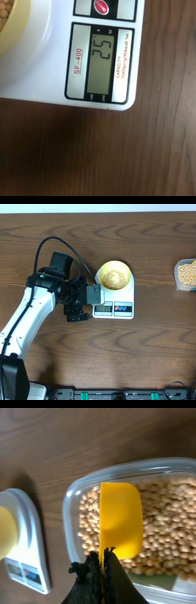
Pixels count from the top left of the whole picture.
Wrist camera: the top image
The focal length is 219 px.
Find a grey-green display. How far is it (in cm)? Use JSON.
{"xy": [101, 78], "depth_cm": 19.4}
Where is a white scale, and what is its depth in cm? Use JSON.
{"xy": [37, 18], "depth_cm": 18.5}
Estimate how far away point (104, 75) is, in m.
0.195
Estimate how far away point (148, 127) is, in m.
0.203
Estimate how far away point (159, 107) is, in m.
0.203
